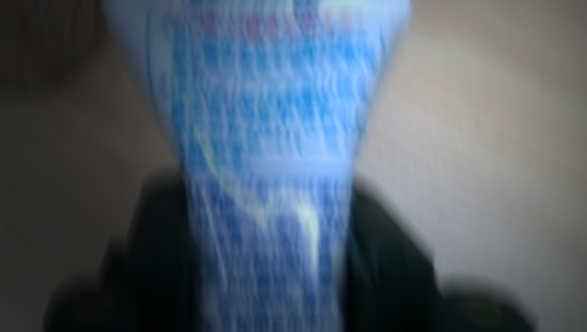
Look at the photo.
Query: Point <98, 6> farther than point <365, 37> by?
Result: 9.4 cm.
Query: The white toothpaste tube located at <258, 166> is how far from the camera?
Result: 8.5 cm.
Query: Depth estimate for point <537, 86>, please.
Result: 20.9 cm.
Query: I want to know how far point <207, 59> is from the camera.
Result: 9.2 cm.
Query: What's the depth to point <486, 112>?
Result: 20.4 cm.
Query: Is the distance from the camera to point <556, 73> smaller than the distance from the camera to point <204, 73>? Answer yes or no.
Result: No.
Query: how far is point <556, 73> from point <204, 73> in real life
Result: 16.5 cm.
